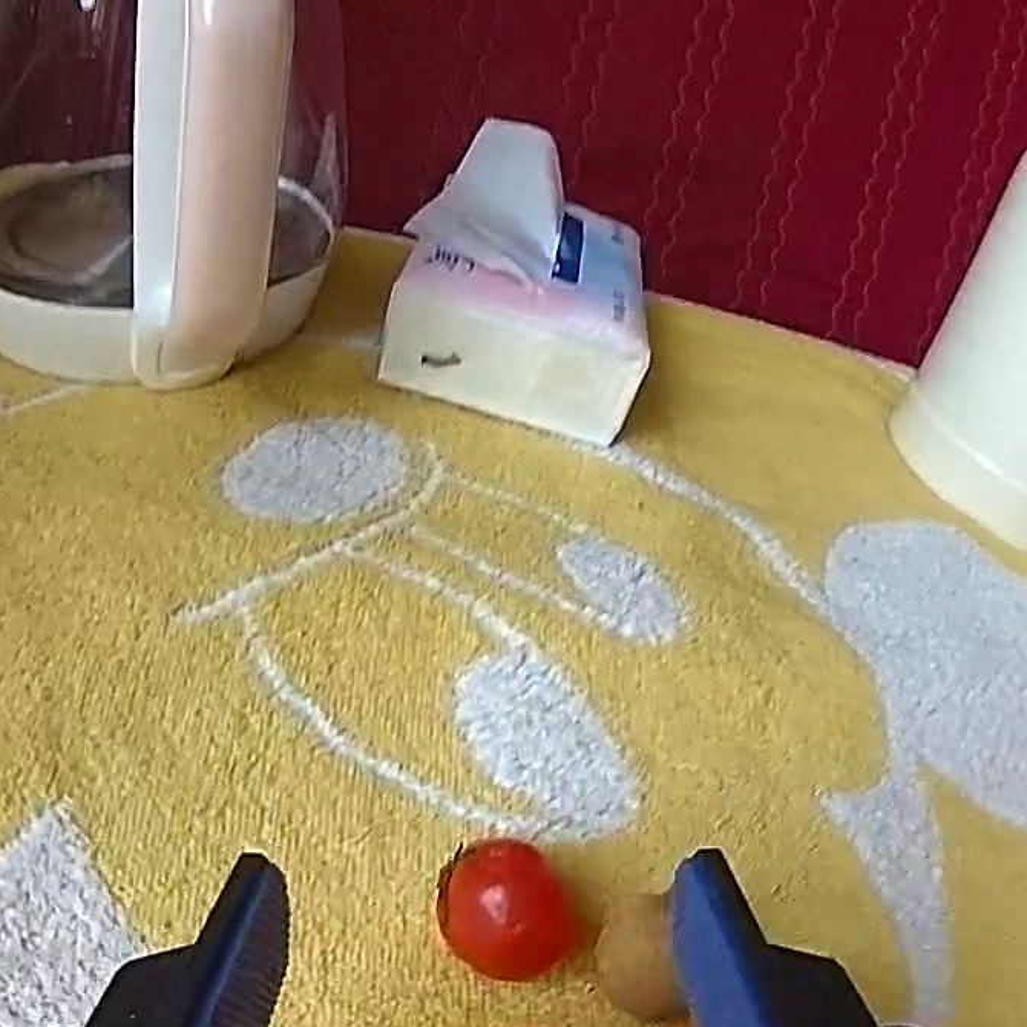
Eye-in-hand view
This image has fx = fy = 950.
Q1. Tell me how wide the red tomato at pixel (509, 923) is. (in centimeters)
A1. 2.4

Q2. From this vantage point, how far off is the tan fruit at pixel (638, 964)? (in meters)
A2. 0.172

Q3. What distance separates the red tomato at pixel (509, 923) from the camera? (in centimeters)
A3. 17.1

